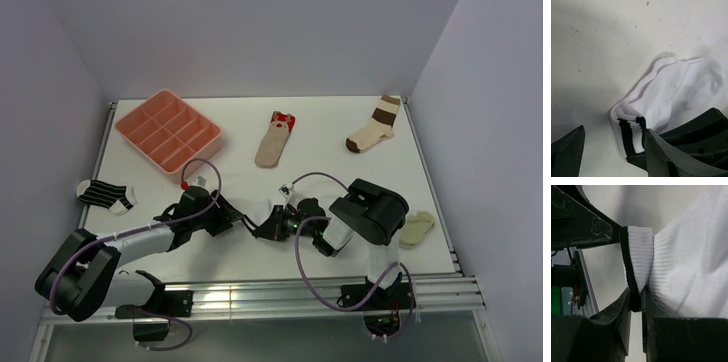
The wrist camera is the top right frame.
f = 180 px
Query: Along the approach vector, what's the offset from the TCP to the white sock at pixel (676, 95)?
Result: 103 millimeters
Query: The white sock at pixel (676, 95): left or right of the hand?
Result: right
